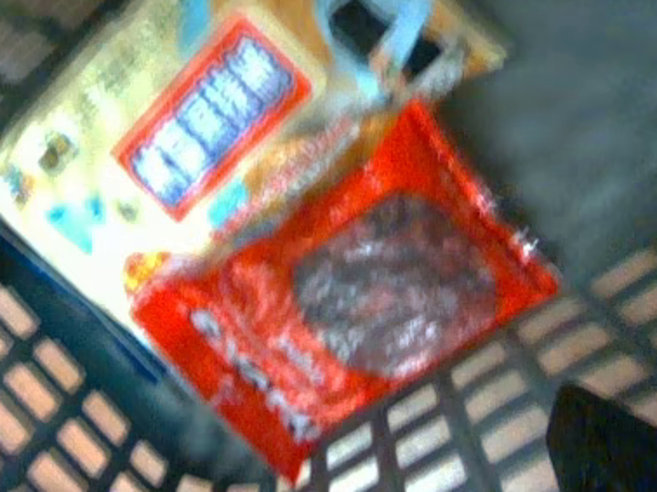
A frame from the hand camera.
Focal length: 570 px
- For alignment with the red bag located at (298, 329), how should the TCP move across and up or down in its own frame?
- right by 1.2 cm and down by 9.6 cm
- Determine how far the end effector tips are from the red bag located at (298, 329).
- approx. 17.9 cm
